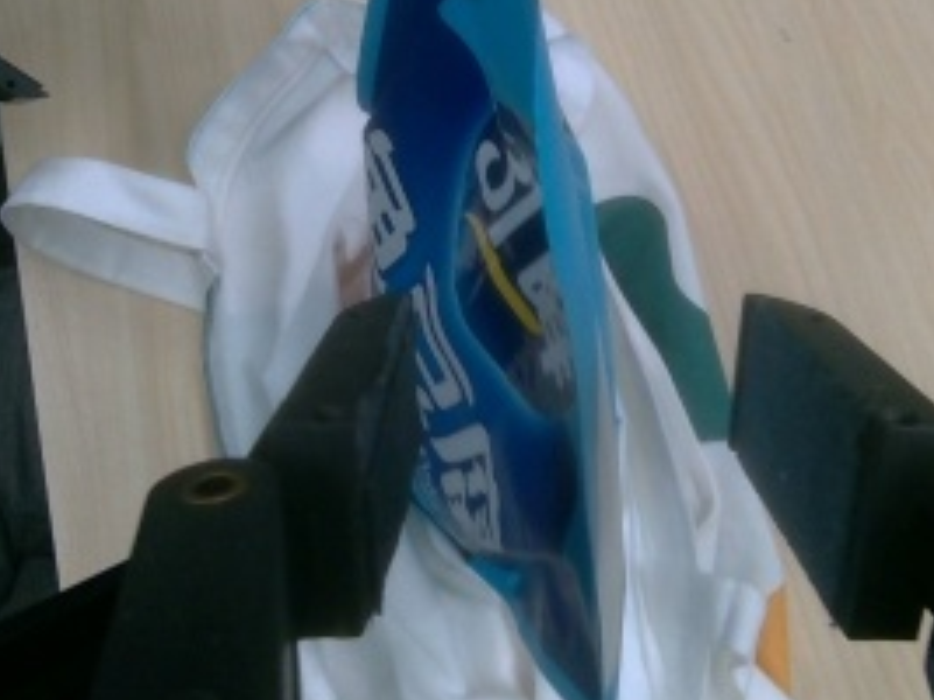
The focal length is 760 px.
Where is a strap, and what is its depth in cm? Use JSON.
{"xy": [113, 218], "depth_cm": 28.9}
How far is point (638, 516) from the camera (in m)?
0.294
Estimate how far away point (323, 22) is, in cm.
31.2
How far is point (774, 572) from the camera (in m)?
0.311
